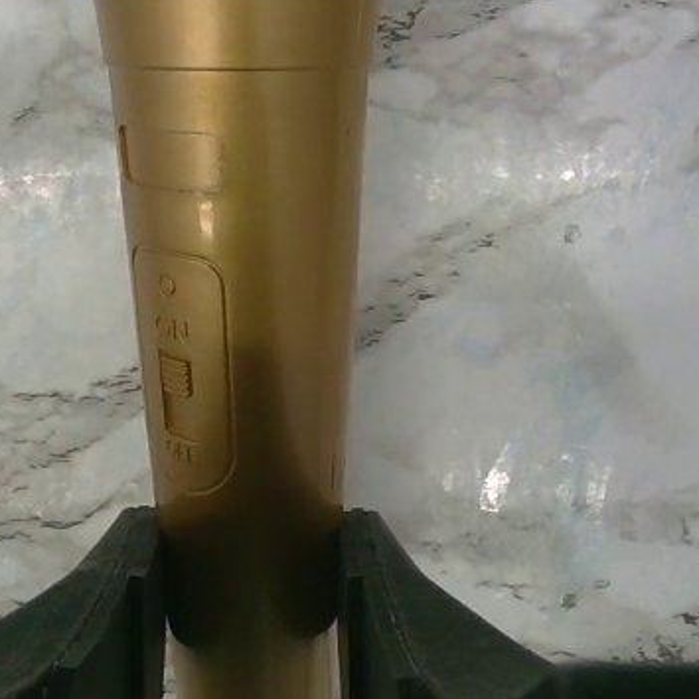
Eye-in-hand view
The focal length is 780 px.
How far should the end effector advance along its axis to be level with the gold metal microphone at 235,48? -> about 1.0 cm
